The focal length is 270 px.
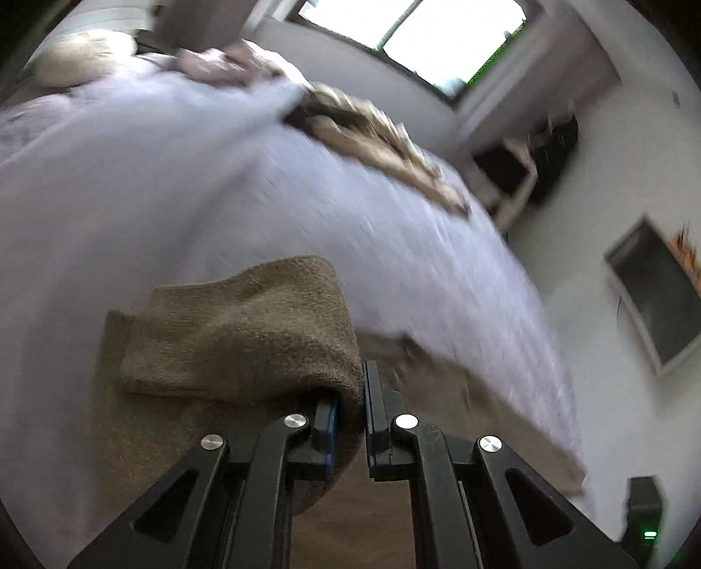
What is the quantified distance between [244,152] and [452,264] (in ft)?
1.506

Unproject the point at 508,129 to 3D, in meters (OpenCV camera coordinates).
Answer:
(1.010, -1.085, 1.271)

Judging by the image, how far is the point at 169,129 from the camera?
12.61 inches

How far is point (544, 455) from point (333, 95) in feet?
3.499

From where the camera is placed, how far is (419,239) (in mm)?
536

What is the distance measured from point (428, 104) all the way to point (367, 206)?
1.493 m

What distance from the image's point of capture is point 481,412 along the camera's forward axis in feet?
1.096

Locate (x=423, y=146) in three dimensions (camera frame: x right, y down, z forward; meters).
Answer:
(0.498, -1.046, 1.611)

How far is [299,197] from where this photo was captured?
424 mm

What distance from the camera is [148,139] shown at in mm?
284

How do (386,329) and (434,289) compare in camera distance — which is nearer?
(386,329)

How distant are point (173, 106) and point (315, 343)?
609mm

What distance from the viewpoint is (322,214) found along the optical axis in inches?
16.74

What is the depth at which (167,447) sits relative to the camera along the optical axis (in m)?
0.122

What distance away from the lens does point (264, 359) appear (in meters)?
0.103

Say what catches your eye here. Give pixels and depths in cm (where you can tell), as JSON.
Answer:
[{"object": "window", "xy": [416, 34]}, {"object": "wall screen", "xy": [657, 298]}, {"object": "beige knitted throw", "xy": [386, 145], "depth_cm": 75.7}]

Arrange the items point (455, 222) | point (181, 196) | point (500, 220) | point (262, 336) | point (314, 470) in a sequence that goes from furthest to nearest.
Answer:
point (500, 220), point (455, 222), point (181, 196), point (262, 336), point (314, 470)

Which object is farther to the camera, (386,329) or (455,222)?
(455,222)
